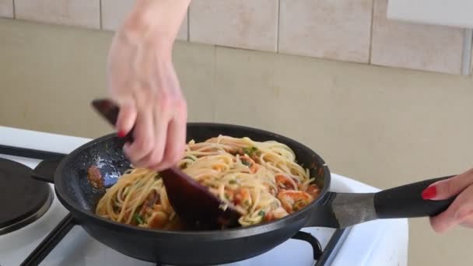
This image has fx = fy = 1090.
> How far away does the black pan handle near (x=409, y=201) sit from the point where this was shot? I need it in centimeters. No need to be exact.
111
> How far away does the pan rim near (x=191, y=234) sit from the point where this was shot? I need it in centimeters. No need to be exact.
103
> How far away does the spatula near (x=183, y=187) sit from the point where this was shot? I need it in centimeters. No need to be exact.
111
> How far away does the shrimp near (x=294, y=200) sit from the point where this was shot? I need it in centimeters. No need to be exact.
117
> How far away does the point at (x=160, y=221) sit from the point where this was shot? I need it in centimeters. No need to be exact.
114
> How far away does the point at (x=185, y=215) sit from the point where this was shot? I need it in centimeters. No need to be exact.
113
